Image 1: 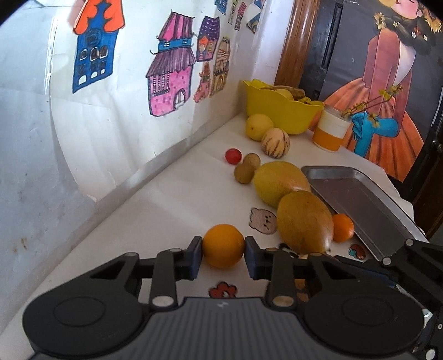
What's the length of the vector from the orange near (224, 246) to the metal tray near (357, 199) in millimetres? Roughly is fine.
It's about 297 mm.

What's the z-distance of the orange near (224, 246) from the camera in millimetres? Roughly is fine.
Somewhere near 136 mm.

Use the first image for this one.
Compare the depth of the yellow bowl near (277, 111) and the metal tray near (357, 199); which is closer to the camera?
That would be the metal tray.

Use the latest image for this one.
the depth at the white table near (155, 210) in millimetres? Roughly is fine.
Its depth is about 194 mm.

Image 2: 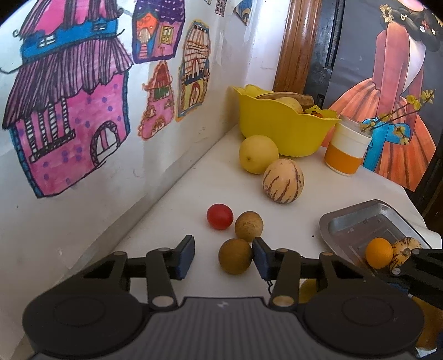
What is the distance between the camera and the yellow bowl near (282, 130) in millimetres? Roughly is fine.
Close to 311 mm.

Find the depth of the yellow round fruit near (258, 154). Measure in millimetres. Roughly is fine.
Roughly 266 mm.

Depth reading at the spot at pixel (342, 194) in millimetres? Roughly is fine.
Estimated at 301 mm.

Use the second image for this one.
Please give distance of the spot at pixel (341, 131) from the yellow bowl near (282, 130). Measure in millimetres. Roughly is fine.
Just about 134 mm.

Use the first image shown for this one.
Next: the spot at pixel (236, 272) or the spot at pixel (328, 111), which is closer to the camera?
The spot at pixel (236, 272) is nearer the lens.

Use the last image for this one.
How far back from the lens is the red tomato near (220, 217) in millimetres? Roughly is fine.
The red tomato near (220, 217) sits about 187 mm away.

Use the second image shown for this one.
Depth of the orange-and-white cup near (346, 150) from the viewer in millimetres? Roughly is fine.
Estimated at 338 mm.

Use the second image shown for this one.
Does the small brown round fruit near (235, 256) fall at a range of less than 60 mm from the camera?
No

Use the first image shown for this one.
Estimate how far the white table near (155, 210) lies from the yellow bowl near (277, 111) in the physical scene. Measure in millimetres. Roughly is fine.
It's about 350 mm.

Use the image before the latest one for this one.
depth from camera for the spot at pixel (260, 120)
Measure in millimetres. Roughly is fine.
Approximately 377 mm.

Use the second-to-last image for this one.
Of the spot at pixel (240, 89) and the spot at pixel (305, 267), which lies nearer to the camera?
The spot at pixel (305, 267) is closest.

